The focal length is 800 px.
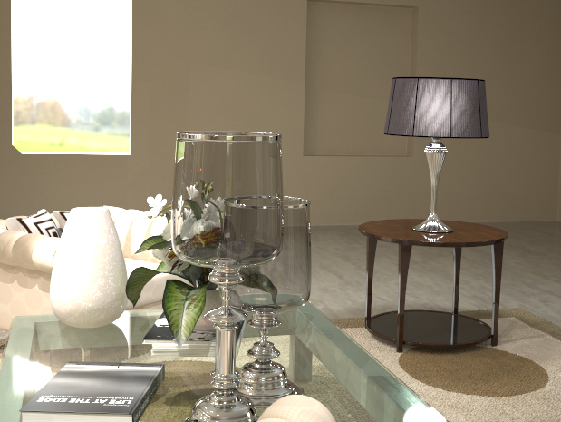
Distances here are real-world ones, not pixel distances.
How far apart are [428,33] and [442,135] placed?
156 inches

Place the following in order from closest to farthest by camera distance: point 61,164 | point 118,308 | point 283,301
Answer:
point 283,301
point 118,308
point 61,164

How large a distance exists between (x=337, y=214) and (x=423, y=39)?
1.74 m

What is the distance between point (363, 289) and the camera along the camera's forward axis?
466 cm

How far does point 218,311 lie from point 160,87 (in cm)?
493

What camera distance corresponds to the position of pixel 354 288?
4.69 m

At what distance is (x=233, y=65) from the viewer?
6651 millimetres

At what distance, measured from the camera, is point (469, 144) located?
7279 mm

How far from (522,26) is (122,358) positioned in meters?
4.63

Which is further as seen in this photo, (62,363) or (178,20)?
(62,363)

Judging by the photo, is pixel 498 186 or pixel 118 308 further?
pixel 498 186

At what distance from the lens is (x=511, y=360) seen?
3.36 metres

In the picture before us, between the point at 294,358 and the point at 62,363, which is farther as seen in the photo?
the point at 62,363

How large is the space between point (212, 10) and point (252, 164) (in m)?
5.11

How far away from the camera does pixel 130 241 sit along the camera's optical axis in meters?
3.70

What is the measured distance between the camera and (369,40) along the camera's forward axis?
7.06m

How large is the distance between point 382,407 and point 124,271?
3242mm

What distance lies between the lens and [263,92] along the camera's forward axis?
674cm

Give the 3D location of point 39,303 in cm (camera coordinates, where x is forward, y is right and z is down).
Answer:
(304, -89, 34)

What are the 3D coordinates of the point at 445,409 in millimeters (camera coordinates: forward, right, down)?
(2816, 578, 694)

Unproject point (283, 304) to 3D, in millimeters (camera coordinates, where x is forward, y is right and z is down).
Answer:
(1989, 8, 229)

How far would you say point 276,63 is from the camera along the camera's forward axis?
22.1ft

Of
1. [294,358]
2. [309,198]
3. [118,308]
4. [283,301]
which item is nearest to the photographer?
[283,301]
